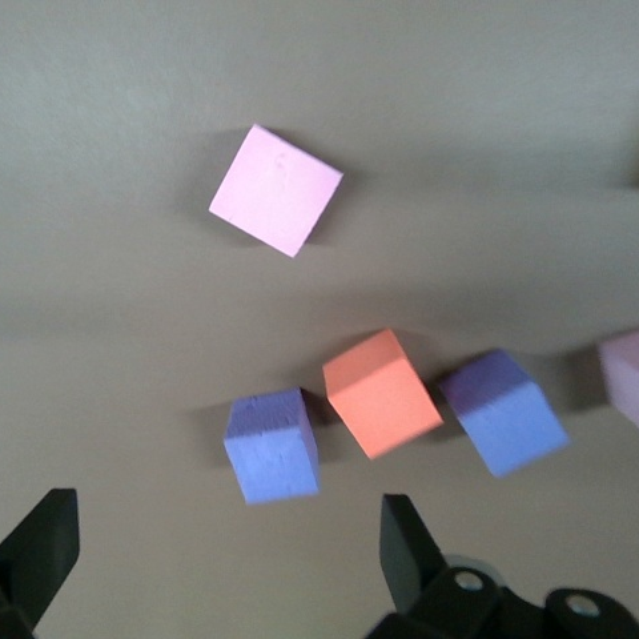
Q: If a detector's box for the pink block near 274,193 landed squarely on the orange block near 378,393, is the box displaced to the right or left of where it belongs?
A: right
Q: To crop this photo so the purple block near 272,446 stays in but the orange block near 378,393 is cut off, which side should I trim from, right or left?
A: right
